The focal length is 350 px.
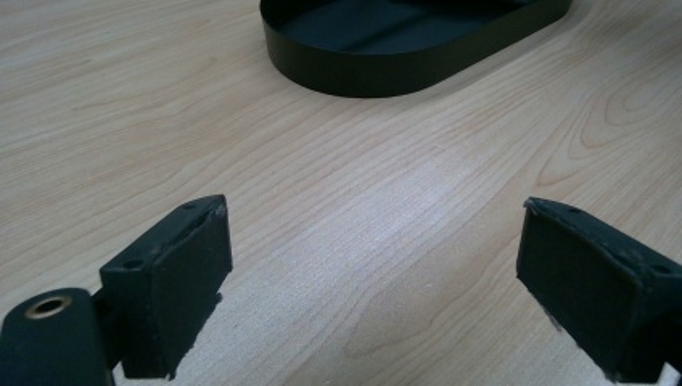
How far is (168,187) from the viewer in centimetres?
18.4

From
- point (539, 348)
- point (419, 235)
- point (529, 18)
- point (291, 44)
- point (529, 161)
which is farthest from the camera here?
point (529, 18)

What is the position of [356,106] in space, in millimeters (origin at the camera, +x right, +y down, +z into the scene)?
(10, -55, 223)

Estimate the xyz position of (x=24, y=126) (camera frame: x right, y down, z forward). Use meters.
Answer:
(-0.200, -0.042, 0.219)

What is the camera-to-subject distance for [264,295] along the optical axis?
0.480 feet

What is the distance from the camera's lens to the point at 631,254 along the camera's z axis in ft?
0.21

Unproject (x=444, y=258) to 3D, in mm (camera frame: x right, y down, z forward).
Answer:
(46, 29, 156)

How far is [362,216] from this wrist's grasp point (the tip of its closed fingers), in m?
0.06

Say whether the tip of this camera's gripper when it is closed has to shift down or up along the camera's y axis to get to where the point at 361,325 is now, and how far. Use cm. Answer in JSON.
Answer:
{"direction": "down", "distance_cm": 4.5}

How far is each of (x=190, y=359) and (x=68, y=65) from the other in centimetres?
25.5

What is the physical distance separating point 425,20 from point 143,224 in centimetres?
26.0

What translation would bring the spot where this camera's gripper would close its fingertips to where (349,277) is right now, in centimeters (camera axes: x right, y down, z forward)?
(-0.6, 2.9, 3.7)

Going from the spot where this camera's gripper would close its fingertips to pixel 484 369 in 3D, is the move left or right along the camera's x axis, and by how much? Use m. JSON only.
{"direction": "right", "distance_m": 0.043}

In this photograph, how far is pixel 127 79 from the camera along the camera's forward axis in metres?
0.25

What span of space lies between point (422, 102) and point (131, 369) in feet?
0.68

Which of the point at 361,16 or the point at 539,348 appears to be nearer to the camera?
the point at 539,348

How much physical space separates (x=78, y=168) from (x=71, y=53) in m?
0.14

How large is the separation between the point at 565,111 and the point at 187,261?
0.23 m

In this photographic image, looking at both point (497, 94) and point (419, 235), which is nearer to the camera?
point (419, 235)

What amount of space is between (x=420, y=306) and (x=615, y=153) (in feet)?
0.48

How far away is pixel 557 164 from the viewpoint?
7.44 inches

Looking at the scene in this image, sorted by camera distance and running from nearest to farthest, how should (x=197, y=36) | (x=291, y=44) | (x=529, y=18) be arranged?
(x=291, y=44) < (x=529, y=18) < (x=197, y=36)

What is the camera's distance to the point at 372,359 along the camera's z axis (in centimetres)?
13.0

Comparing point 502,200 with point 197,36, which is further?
point 197,36

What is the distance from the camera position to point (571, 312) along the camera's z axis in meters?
0.08

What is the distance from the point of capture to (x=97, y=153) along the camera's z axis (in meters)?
0.20

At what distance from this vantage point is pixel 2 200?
18.1 centimetres
